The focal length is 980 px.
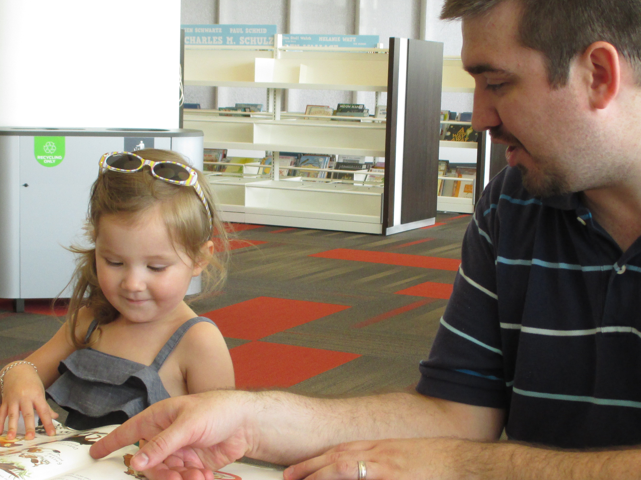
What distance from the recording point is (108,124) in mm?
4920

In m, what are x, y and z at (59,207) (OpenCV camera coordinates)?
(-1.23, -0.15, 4.64)

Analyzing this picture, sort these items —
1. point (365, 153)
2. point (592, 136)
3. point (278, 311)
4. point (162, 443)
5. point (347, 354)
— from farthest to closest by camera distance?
point (365, 153)
point (278, 311)
point (347, 354)
point (592, 136)
point (162, 443)

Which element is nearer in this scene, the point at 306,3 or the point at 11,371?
the point at 11,371

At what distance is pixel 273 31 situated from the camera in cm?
876

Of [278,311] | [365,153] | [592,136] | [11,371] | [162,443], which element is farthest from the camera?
[365,153]

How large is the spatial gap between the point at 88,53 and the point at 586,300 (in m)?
4.01

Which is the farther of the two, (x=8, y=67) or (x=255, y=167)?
(x=255, y=167)

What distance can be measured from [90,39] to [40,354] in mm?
3468

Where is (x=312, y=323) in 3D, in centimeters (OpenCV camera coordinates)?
(-4, 39, 454)

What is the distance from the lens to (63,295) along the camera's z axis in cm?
472

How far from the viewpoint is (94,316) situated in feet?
5.34

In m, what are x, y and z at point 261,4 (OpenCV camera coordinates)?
(-0.72, -2.86, 12.12)

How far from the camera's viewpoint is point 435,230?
813 cm

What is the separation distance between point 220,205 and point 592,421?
7.62 meters

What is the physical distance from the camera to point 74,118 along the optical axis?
4.82m

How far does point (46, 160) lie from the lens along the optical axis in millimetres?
4580

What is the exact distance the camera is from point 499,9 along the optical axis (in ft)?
3.60

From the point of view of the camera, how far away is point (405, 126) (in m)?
7.76

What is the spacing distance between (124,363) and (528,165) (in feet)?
2.24

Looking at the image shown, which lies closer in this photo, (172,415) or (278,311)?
(172,415)

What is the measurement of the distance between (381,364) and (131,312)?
2.40 metres

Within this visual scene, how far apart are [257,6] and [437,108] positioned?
454 cm
